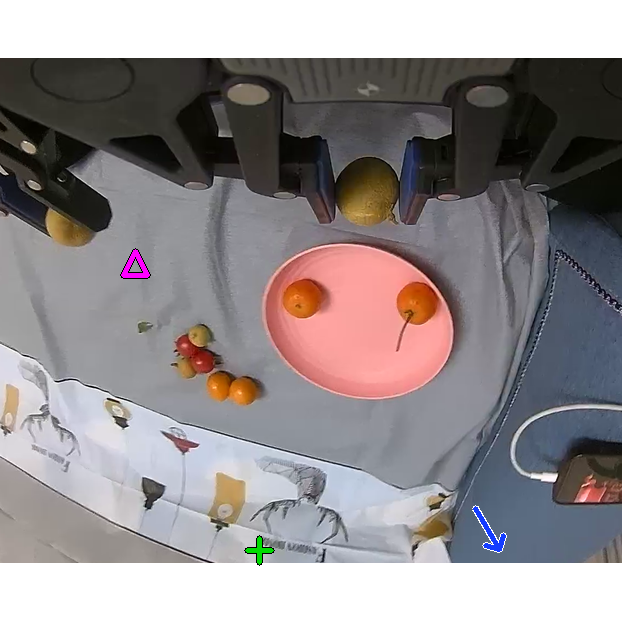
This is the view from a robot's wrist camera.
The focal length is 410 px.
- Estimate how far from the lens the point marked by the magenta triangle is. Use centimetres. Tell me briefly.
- Estimated at 47.5 centimetres.
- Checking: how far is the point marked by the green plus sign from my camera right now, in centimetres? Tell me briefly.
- That's 63.8 centimetres.
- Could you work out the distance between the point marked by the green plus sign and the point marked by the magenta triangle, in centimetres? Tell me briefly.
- 52.7 centimetres
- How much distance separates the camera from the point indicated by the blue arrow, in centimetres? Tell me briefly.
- Around 41.3 centimetres.
